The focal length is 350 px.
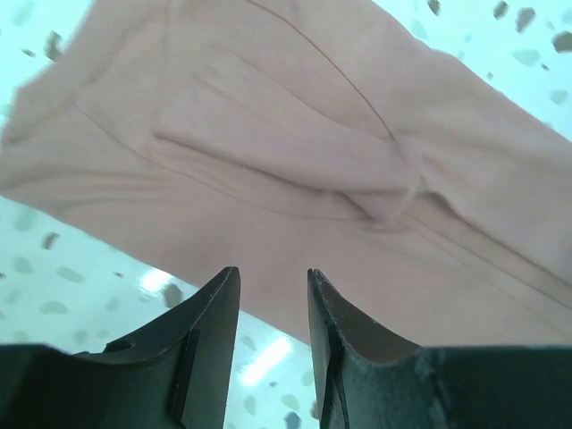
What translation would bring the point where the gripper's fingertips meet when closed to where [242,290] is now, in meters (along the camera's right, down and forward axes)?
(-0.029, 0.030, 0.112)

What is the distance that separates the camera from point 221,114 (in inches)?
9.89

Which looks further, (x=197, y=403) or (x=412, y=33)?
(x=412, y=33)

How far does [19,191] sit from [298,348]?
0.231 m

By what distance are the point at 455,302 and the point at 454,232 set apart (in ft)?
0.180

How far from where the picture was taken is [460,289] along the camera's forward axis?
0.890ft

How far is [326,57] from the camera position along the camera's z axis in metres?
0.255

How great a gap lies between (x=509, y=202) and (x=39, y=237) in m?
0.353

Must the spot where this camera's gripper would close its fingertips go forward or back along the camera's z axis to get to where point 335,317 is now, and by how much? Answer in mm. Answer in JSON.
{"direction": "back", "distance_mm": 58}

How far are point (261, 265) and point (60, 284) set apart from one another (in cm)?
14.6

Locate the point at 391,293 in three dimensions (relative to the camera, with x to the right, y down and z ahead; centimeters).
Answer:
(7.7, 5.9, 26.8)

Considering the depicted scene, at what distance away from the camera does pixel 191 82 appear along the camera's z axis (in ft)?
0.814

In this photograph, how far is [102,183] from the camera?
24.8cm

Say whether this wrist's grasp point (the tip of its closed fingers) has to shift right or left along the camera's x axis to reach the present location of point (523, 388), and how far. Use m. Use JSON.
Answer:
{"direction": "right", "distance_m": 0.029}

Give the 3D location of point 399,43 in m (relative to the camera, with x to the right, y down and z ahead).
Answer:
(0.080, -0.130, 0.258)

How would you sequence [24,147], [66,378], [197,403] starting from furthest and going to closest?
[24,147] → [197,403] → [66,378]

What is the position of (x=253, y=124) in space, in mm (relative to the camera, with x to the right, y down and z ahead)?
(-28, -67, 253)

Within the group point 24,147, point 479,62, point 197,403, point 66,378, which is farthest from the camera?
point 479,62

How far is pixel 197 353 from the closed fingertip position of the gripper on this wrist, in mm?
72

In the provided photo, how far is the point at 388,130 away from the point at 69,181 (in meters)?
0.235

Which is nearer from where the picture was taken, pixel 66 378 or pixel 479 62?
pixel 66 378

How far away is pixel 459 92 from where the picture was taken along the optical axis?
0.263 meters

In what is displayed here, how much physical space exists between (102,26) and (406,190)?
0.248 m

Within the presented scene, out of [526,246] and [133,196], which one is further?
[526,246]

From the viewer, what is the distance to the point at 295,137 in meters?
0.256

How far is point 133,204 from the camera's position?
0.250 meters

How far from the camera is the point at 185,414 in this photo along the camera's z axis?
68 mm
